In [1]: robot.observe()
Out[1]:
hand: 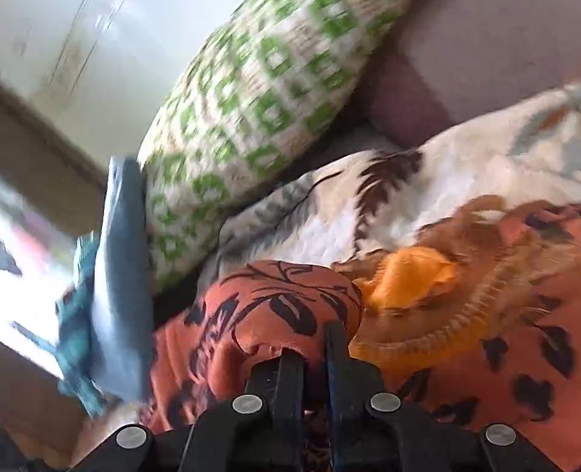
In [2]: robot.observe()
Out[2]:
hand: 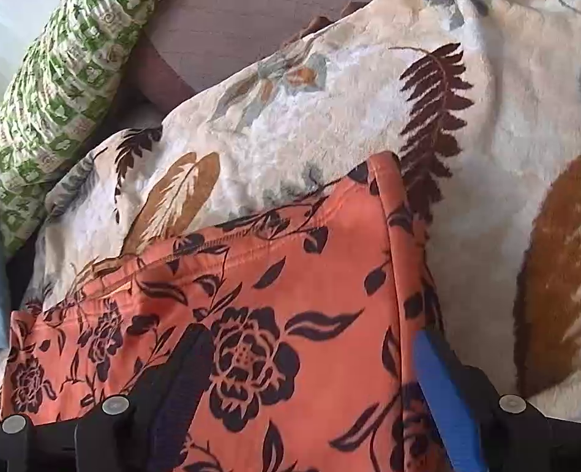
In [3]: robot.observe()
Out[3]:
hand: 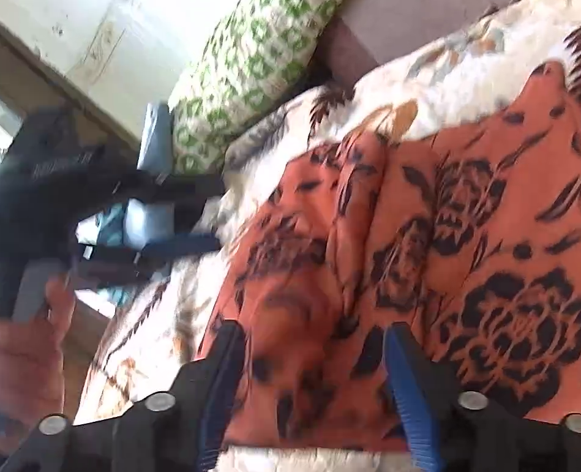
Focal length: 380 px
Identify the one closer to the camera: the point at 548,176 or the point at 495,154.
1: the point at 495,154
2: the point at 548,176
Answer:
2
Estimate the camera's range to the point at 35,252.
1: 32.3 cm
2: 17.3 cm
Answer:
2
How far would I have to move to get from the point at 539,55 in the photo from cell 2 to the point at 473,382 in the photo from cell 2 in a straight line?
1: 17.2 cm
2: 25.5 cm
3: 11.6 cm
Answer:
2
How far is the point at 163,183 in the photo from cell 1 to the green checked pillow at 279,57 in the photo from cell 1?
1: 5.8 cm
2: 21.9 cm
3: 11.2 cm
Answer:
2
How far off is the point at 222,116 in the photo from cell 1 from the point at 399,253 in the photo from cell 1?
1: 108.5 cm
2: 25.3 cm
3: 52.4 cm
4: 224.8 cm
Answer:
2
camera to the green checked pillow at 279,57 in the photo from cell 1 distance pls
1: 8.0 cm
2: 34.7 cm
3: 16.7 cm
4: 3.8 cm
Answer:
2
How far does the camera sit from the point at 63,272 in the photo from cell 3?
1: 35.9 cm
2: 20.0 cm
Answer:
2
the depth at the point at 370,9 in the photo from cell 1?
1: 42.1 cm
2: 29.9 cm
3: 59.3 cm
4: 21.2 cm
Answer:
2
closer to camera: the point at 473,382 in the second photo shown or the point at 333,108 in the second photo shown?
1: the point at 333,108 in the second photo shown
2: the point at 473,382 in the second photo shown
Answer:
2
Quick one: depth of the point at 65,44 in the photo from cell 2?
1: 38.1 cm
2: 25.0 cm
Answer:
1
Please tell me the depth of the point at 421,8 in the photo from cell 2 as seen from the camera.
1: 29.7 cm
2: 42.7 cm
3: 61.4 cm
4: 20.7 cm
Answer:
1
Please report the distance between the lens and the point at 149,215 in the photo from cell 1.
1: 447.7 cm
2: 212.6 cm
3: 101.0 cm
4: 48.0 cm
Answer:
4
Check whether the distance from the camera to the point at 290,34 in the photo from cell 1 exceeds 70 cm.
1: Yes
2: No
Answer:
2
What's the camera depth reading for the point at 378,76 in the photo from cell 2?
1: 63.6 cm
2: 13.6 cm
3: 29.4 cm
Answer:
3
